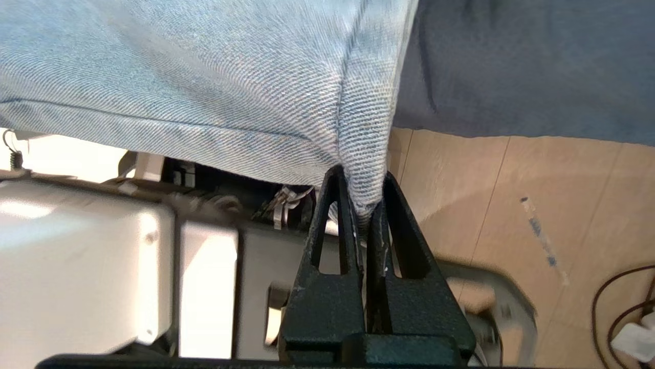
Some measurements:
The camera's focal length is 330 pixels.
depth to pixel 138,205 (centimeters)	30.7
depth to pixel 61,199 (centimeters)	29.6
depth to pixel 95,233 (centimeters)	28.1
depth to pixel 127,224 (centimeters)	29.4
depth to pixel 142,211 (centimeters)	30.3
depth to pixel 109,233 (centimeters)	28.7
